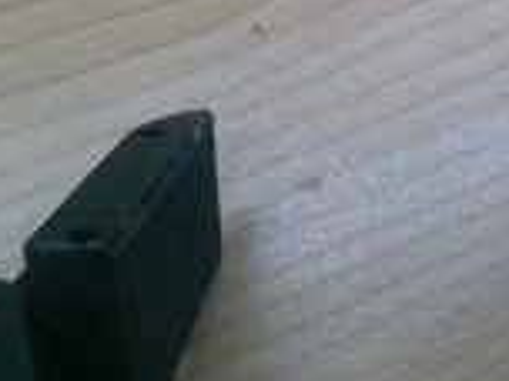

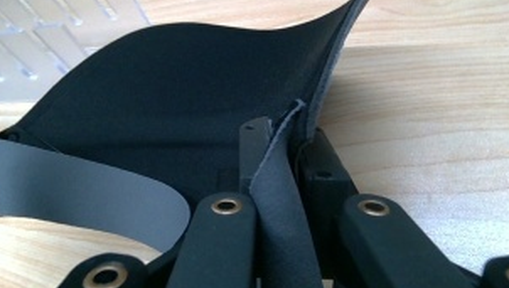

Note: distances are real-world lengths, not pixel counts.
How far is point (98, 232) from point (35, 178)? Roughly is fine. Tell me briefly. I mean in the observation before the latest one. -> The 3D distance between point (98, 232) and point (35, 178) comes to 10 centimeters.
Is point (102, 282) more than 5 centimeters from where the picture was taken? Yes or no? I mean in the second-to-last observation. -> yes
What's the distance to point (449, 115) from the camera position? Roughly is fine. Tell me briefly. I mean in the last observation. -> Looking through the camera, point (449, 115) is about 18 centimeters away.
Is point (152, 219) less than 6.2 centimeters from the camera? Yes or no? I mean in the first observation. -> no
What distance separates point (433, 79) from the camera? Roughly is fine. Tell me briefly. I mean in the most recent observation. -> Looking through the camera, point (433, 79) is about 19 centimeters away.
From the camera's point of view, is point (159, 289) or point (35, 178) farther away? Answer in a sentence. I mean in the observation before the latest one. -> Comparing point (35, 178) with point (159, 289), the object at greater depth is point (35, 178).
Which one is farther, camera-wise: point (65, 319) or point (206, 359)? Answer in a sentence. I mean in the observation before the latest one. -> Of point (65, 319) and point (206, 359), the one with the larger depth is point (206, 359).
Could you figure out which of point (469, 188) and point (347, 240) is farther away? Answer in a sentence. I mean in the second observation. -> Of point (469, 188) and point (347, 240), the more remote from the camera is point (469, 188).
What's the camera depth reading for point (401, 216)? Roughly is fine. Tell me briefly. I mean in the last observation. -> Point (401, 216) appears at a camera distance of 7 centimeters.
